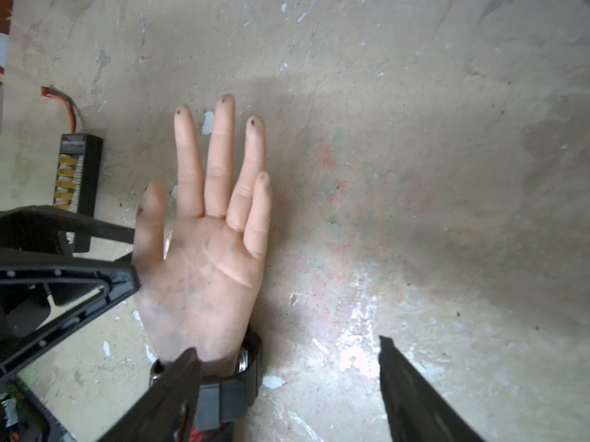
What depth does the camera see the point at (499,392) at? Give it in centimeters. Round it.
14
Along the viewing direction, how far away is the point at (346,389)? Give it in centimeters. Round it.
17
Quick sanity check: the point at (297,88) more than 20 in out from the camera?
No.
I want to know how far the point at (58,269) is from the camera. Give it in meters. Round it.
0.12
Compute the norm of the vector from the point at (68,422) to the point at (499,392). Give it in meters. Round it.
0.47
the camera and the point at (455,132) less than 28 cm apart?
Yes.
